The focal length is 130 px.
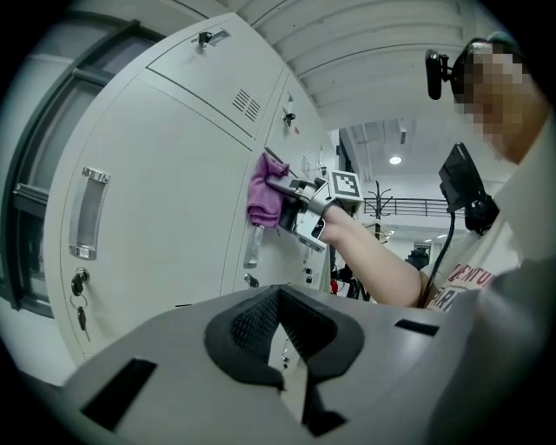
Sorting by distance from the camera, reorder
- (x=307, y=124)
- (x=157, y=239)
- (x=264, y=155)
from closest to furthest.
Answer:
(x=157, y=239) → (x=264, y=155) → (x=307, y=124)

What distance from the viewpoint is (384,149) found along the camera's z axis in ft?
11.677

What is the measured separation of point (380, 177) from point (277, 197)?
6.720 meters

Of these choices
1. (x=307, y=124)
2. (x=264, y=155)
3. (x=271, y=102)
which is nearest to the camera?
(x=264, y=155)

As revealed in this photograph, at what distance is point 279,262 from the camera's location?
0.376m

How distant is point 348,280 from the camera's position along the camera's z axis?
195.5 centimetres

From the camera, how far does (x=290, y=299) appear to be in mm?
89

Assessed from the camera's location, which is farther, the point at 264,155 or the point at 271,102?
the point at 271,102

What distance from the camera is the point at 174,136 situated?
5.73 inches

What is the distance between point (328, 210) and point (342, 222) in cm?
3.4

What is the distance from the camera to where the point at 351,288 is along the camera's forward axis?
190.5 cm

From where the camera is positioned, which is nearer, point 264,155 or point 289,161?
point 264,155

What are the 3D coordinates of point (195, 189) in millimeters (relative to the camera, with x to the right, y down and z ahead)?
(-132, -51, 184)

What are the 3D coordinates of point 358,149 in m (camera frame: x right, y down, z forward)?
(2.902, -2.621, 4.003)

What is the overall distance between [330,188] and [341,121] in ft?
5.457

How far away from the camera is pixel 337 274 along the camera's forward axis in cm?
209.2

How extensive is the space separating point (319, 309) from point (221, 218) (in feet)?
0.694

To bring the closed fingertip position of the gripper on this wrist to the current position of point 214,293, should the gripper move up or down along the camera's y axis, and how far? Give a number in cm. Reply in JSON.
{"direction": "down", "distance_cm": 8.3}

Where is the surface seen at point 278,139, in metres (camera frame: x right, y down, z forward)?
(0.000, -0.228, 0.328)

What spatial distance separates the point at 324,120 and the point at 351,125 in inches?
13.23

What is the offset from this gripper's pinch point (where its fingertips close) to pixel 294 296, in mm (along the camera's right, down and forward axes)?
(3, 2, -22)

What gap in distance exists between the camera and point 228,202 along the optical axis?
0.771ft

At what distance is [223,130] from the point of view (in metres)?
0.209

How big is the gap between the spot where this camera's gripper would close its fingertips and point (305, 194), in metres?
0.173

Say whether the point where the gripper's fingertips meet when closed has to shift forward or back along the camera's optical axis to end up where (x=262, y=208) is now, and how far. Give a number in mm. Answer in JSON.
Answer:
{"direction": "forward", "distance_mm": 147}

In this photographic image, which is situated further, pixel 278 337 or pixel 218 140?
pixel 278 337

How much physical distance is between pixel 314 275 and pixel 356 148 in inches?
198.92
